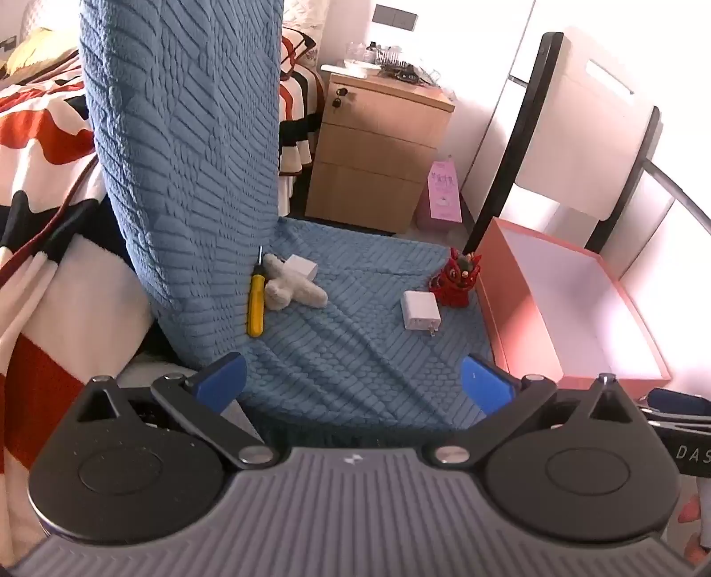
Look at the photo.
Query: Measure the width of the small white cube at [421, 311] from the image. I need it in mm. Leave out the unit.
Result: 56
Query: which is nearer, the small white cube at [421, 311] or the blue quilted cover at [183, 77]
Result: blue quilted cover
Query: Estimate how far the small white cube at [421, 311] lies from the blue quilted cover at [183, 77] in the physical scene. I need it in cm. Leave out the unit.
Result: 42.8
